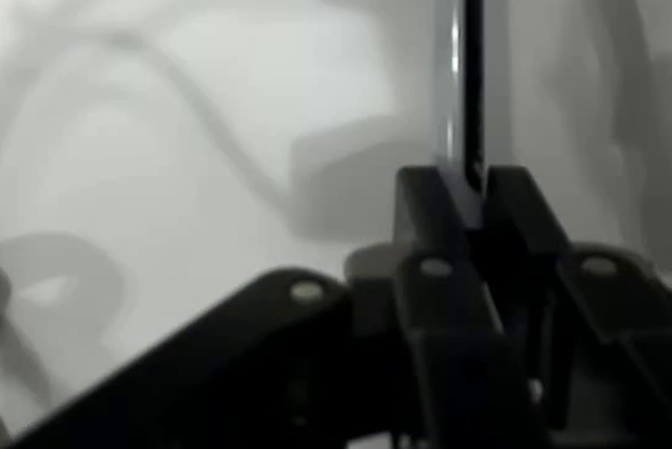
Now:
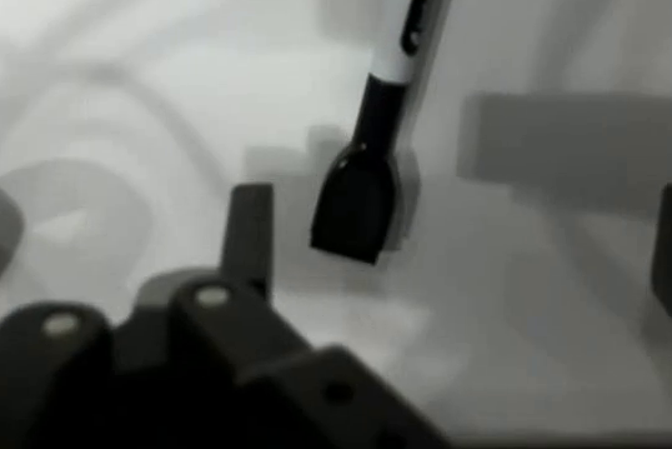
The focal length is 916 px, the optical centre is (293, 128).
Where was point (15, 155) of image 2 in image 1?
[2, 229]
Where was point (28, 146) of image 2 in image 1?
[13, 222]
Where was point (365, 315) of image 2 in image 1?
hidden
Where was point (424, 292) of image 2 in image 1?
hidden
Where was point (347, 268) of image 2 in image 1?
hidden
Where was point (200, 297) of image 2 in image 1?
on the gripper
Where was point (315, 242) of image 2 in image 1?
hidden
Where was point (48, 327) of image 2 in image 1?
on the gripper
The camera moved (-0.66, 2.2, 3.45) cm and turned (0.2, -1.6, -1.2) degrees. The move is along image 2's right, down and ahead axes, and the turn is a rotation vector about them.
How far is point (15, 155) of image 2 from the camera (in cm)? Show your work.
Match in image 1: (2, 229)
Lens distortion: small
With the camera's turn undone = (2, 229) rotated by (-0.2, 1.6, 1.2) degrees = (28, 226)
Shift in y = 226 - 155 = 71 px
Pixels from centre = 226 - 128 = 98 px
Depth = (focal length * move down - pixels from centre * move ahead) / shift = (916 * 2.2 - 98 * 3.45) / 71 = (2015.2 - 338.1) / 71 = 1677.1 / 71 = 23.6 cm
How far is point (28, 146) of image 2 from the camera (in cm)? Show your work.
Match in image 1: (13, 222)
Lens distortion: small
With the camera's turn undone = (13, 222) rotated by (-0.2, 1.6, 1.2) degrees = (39, 219)
Shift in y = 219 - 146 = 73 px
Pixels from centre = 219 - 128 = 91 px
Depth = (focal length * move down - pixels from centre * move ahead) / shift = (916 * 2.2 - 91 * 3.45) / 73 = (2015.2 - 313.95) / 73 = 1701.25 / 73 = 23.3 cm
